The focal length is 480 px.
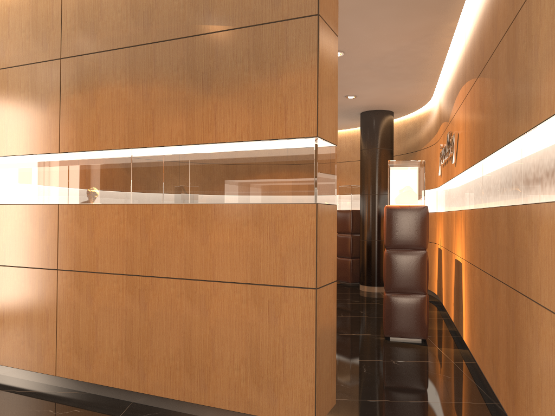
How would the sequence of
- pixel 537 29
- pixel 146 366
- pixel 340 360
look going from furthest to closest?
pixel 340 360 → pixel 146 366 → pixel 537 29

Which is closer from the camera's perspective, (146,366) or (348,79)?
(146,366)

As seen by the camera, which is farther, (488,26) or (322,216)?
(488,26)

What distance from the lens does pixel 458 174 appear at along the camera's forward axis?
5394mm

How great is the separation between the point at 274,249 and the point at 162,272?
2.87ft

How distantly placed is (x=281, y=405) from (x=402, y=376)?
1569mm

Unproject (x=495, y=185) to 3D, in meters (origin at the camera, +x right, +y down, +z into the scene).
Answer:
(1.59, -0.16, 3.50)

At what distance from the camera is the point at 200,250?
3.24 meters

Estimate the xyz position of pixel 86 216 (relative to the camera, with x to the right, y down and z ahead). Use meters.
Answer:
(-1.45, 0.07, 3.66)

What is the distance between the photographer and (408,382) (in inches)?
156

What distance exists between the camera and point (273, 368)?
3000 millimetres

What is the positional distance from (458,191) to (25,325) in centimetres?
451

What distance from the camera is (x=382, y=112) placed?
8729mm

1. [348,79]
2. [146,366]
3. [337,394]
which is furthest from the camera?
[348,79]

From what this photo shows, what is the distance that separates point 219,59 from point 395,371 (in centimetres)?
302

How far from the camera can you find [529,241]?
2620 millimetres

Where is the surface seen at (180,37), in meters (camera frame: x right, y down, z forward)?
(-0.67, -1.19, 3.33)

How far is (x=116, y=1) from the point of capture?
11.7 feet

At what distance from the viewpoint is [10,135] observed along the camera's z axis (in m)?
4.02

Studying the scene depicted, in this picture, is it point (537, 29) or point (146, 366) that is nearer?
point (537, 29)

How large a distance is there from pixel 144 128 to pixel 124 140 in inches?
7.8

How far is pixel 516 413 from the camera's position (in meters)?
2.88

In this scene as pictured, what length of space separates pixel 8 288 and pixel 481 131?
13.7ft
